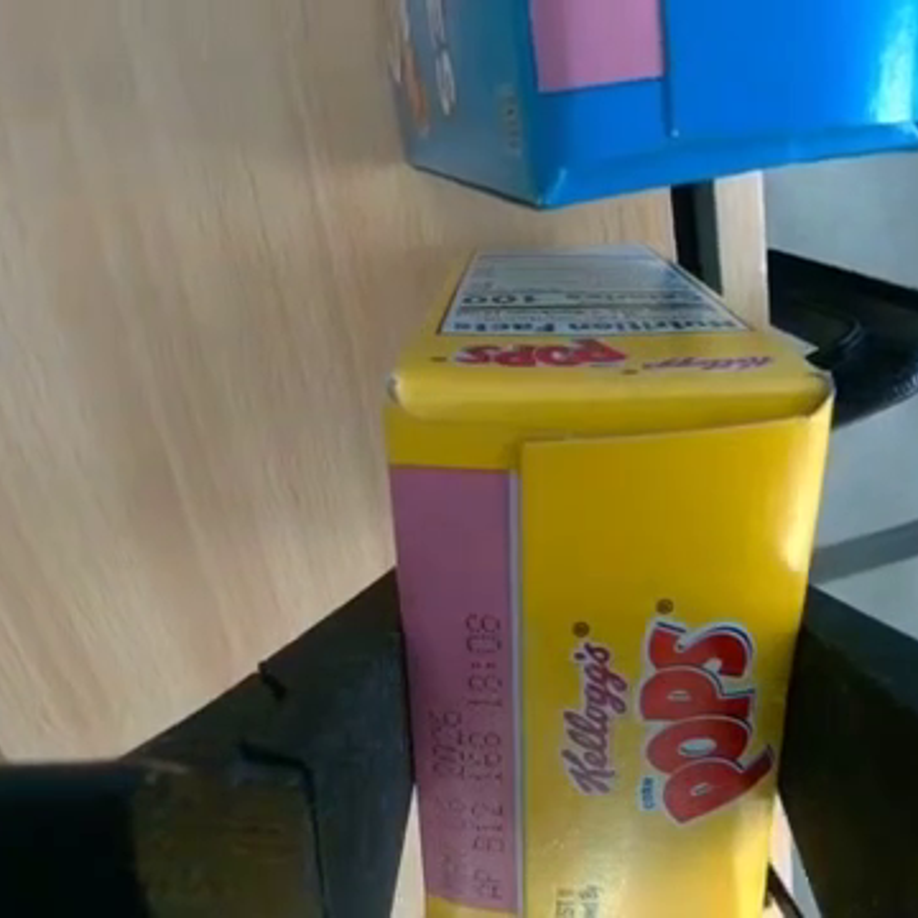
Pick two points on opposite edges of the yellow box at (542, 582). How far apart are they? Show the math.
Real size ≈ 4.2 cm
Edges: (401, 582), (804, 582)
Size in pixels = 804 − 401 = 403 px
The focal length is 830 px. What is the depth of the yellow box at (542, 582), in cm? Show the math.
Depth = focal length × real size / size in pixels = 830 × 4.2 / 403 = 8.7 cm
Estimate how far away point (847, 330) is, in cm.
25.9
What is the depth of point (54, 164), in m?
0.173
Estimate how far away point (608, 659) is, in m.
0.087
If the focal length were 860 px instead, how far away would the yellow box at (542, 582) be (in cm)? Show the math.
Depth = focal length × real size / size in pixels = 860 × 4.2 / 403 = 9.0 cm
